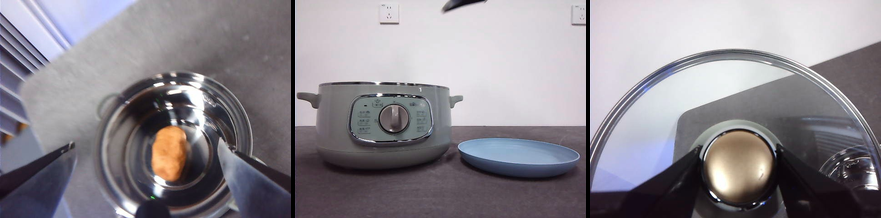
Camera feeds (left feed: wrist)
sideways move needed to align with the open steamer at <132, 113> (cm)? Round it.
3 to the left
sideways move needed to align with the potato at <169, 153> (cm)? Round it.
3 to the right
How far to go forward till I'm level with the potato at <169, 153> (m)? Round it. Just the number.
0.16
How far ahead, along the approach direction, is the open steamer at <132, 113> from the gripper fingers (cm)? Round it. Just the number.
24
